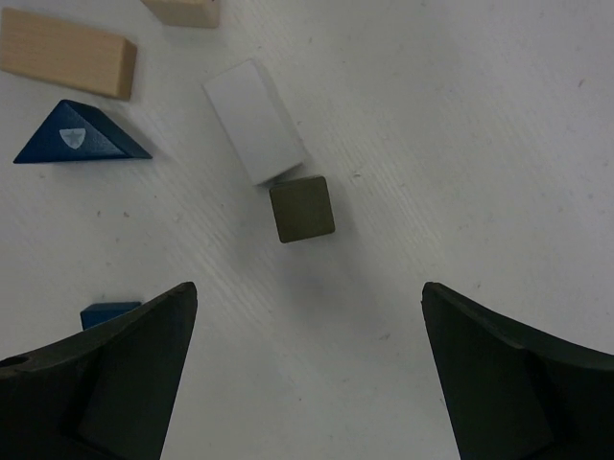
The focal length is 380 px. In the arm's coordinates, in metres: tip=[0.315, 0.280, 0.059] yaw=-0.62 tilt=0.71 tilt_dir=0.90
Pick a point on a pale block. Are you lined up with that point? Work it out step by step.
Pale block: at (250, 120)
Going straight down, the gripper lands at: (307, 246)
Offset right in the picture ≈ -0.029 m
Offset up in the picture ≈ 0.069 m
Picture right, in the arm's axes = (cos(yaw), sin(yaw)) = (cos(-0.62), sin(-0.62)) = (0.814, -0.581)
Picture up, in the arm's axes = (-sin(yaw), cos(yaw)) = (0.581, 0.814)
Move = offset right * picture right + offset up * picture up = -0.029 * (0.814, -0.581) + 0.069 * (0.581, 0.814) = (0.016, 0.073) m
Goal = tip + move = (0.315, 0.280) + (0.016, 0.073) = (0.331, 0.353) m
Distance to move = sqrt(0.016^2 + 0.073^2) = 0.075 m
Lined up (within 0.02 m)? 0.075 >= 0.02, so no
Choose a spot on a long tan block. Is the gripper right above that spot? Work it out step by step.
Long tan block: at (45, 48)
Going straight down, the gripper lands at: (307, 246)
Offset right in the picture ≈ -0.130 m
Offset up in the picture ≈ 0.103 m
Picture right, in the arm's axes = (cos(yaw), sin(yaw)) = (cos(-0.62), sin(-0.62)) = (0.814, -0.581)
Picture up, in the arm's axes = (-sin(yaw), cos(yaw)) = (0.581, 0.814)
Move = offset right * picture right + offset up * picture up = -0.130 * (0.814, -0.581) + 0.103 * (0.581, 0.814) = (-0.046, 0.159) m
Goal = tip + move = (0.315, 0.280) + (-0.046, 0.159) = (0.269, 0.439) m
Distance to move = sqrt((-0.046)^2 + 0.159^2) = 0.166 m
Lined up (within 0.02 m)? 0.166 >= 0.02, so no
